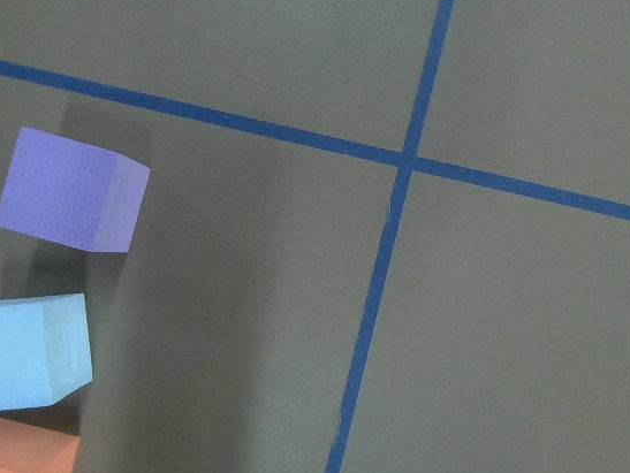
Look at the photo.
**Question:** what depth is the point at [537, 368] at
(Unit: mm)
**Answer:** approximately 371 mm

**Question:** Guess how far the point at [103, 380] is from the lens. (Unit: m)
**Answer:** approximately 0.369 m

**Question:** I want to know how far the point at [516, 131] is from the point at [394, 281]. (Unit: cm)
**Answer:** approximately 13.5 cm

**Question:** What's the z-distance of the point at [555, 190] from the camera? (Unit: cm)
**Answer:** approximately 37.2 cm

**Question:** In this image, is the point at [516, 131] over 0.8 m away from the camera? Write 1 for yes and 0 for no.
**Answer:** 0

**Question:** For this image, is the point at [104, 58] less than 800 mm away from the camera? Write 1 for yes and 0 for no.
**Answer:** 1

